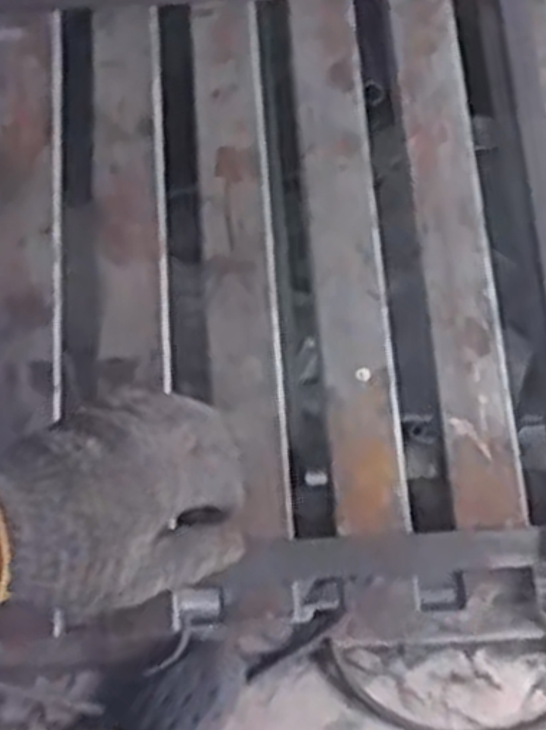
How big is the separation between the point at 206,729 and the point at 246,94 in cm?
92.3

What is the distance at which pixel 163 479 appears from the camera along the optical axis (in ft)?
1.961

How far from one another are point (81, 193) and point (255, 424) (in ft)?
0.697

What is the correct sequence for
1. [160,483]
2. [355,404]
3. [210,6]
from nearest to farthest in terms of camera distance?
[160,483] → [355,404] → [210,6]

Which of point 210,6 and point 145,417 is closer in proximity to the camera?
point 145,417

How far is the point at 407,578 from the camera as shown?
2.416 ft

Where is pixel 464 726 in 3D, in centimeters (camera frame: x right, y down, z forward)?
(24.5, 45.8, 151.7)

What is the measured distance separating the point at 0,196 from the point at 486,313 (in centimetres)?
35.4

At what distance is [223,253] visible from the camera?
2.589ft

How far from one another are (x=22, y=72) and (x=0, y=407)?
0.844 ft

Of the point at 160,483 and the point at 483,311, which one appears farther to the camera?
the point at 483,311

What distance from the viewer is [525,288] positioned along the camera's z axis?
0.788 metres

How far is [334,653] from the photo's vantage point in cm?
153.2

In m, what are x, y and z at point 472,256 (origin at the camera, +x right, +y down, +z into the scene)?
(0.140, -0.077, 0.795)

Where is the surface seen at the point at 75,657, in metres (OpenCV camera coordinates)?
(-0.260, 0.379, 1.520)

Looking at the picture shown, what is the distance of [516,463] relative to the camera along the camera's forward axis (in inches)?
29.50

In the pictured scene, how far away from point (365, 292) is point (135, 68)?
0.242 m

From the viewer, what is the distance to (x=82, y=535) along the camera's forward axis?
57.6 centimetres

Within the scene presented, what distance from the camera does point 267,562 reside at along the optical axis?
74.2 cm

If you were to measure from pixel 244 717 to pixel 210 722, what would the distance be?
0.049 metres

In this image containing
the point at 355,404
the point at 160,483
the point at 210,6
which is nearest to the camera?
the point at 160,483

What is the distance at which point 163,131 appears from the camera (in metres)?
0.812
